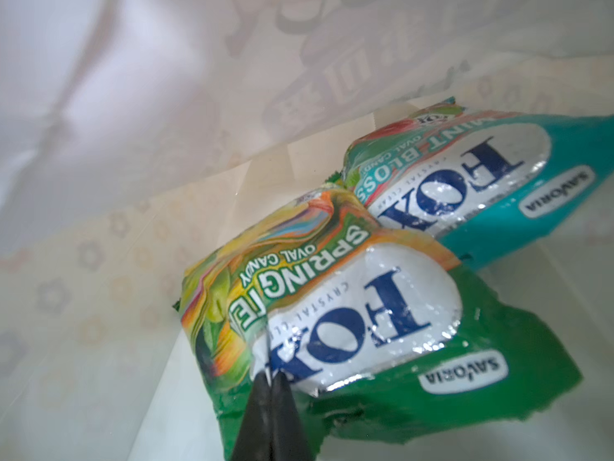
depth to the point at (530, 155): 4.8 inches
the green packet located at (389, 390) depth estimate: 3.5 inches
the teal packet located at (518, 189) distance from viewpoint: 4.8 inches
farthest of the point at (222, 427) and the point at (232, 250): The point at (232, 250)
distance the teal packet located at (518, 189) to the green packet located at (389, 390): 3.5 inches
